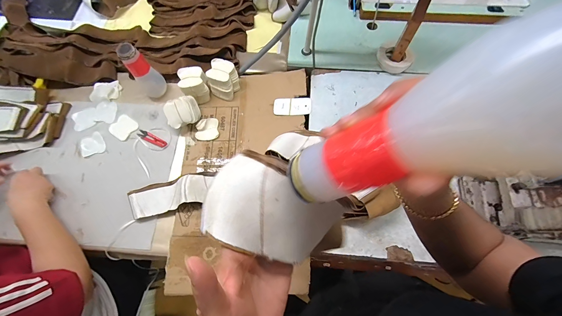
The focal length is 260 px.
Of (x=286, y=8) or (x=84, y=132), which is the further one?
(x=286, y=8)

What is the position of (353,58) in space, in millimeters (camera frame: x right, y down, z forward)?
(214, -294, 756)

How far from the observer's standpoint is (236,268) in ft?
0.679

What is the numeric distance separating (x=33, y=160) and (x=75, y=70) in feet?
0.948

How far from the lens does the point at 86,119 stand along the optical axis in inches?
29.09

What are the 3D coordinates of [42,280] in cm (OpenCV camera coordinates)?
(-42.7, 21.9, 45.6)

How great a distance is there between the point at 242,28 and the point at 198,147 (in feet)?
1.357

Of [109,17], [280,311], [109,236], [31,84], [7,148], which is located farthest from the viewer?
[109,17]

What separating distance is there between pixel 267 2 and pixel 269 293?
86.8 centimetres

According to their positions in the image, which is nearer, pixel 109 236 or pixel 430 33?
pixel 109 236

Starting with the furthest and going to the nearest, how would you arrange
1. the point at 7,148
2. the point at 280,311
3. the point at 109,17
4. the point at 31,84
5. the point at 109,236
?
the point at 109,17 → the point at 31,84 → the point at 7,148 → the point at 109,236 → the point at 280,311

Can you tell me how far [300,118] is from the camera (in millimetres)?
696

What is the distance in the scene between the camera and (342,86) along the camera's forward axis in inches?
28.29

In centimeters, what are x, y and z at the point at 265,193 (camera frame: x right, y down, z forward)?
(-1.3, 3.0, 21.7)

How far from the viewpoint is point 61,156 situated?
70.0cm

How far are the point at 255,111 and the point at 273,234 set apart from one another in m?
0.547

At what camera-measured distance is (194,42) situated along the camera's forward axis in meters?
0.780

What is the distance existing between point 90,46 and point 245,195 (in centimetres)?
88.2

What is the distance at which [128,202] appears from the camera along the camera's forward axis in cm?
64.2

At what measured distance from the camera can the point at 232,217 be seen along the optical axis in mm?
215

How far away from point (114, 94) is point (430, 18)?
1002 millimetres

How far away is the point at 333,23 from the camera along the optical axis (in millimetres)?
787

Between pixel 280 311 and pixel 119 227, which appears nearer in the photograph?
pixel 280 311
